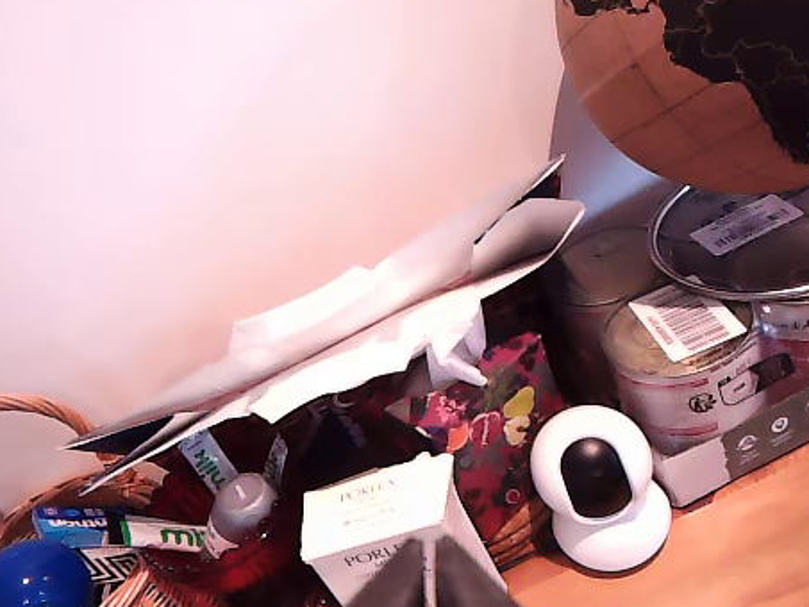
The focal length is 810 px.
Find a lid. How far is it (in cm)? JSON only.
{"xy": [609, 268], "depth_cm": 65.3}
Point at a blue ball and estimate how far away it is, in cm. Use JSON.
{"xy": [34, 586], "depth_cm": 59.1}
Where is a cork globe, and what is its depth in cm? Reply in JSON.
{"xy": [736, 68], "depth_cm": 42.3}
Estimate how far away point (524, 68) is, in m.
0.61
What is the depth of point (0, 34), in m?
0.51
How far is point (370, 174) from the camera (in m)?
0.63
